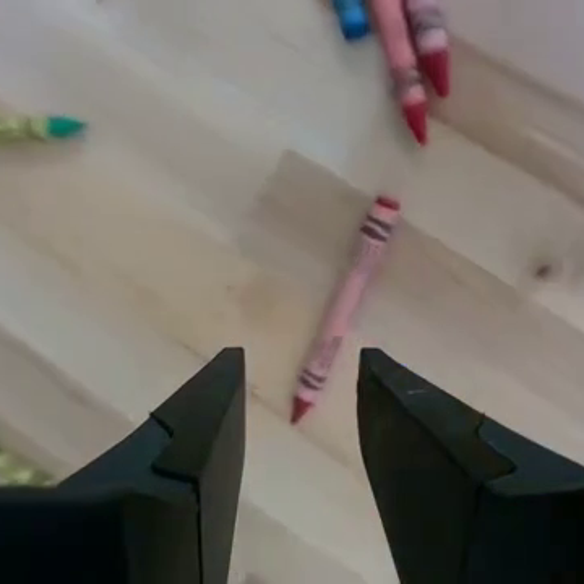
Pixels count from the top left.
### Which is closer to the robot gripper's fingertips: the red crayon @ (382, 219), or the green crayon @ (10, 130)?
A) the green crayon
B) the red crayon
B)

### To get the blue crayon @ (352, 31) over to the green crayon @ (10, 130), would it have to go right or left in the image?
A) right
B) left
B)

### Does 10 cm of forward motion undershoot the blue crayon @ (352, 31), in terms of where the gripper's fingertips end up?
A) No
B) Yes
A)

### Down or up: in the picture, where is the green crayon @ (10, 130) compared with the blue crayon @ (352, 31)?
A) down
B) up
A)

